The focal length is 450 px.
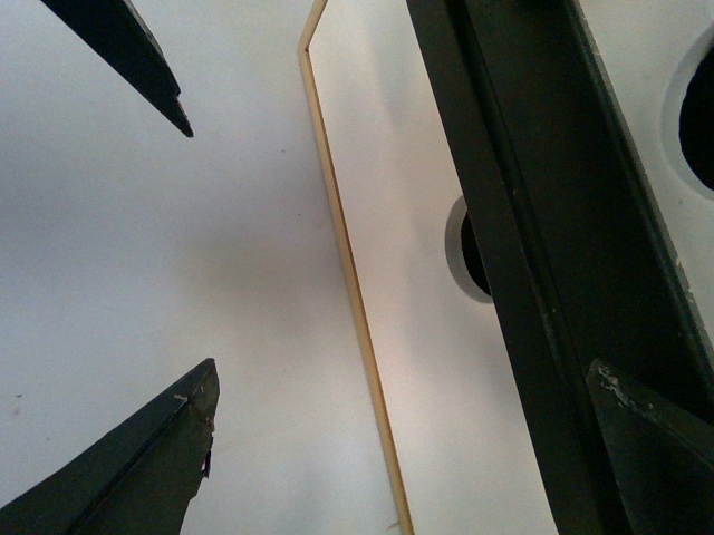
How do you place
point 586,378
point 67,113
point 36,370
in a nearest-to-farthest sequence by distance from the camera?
point 586,378
point 36,370
point 67,113

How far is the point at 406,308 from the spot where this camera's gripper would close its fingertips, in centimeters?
10.1

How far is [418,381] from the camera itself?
198mm

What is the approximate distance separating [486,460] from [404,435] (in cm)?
6.2

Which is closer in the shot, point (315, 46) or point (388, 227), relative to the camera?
point (388, 227)

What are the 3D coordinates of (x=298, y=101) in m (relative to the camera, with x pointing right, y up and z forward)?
(-0.037, 0.106, 0.275)

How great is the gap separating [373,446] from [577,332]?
0.168 meters

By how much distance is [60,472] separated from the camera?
0.068 meters

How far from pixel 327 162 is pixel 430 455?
0.168 meters

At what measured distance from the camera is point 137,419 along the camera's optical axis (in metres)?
0.079

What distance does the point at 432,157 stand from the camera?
0.555 feet

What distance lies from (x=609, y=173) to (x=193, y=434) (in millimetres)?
106

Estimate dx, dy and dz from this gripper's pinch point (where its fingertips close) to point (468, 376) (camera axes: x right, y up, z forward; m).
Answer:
(0.033, -0.016, 0.065)

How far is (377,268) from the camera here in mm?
222

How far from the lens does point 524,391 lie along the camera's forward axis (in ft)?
0.311

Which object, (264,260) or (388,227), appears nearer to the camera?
(388,227)

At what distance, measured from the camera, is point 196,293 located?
221mm

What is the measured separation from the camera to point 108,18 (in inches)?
3.13

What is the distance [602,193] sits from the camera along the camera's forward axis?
3.92 inches

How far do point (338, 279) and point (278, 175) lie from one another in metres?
0.069

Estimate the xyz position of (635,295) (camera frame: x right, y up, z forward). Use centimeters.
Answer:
(6.0, -0.5, 9.5)

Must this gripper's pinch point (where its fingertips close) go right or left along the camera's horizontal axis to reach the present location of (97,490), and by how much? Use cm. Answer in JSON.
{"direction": "left", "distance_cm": 4.6}

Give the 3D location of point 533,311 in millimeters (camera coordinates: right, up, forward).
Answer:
(36, -8, 90)

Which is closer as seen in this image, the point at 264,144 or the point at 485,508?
the point at 485,508

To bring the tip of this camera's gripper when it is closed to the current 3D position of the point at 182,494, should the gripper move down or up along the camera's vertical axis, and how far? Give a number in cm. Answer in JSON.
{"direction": "down", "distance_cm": 2.0}

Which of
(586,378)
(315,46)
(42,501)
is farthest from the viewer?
(315,46)
